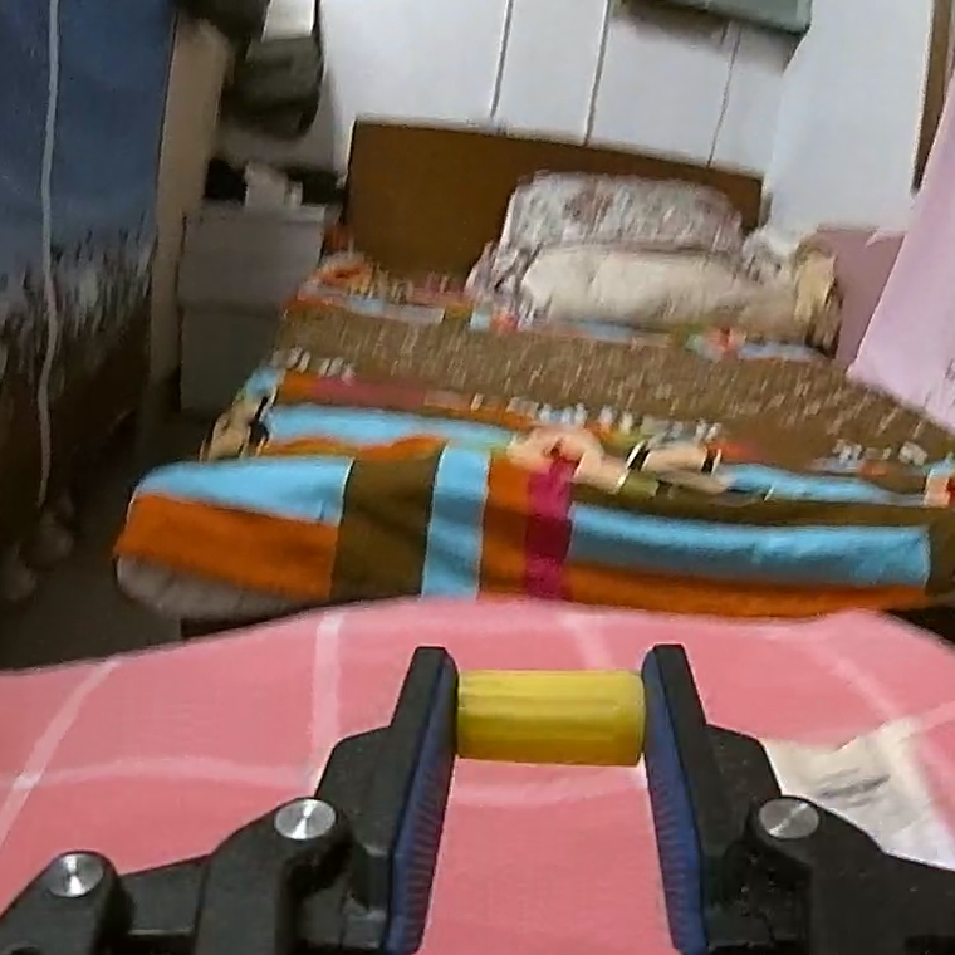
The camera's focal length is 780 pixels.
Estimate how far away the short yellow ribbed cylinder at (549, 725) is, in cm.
11.5
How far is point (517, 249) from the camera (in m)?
2.129
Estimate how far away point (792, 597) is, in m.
0.710
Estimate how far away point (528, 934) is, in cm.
17.9
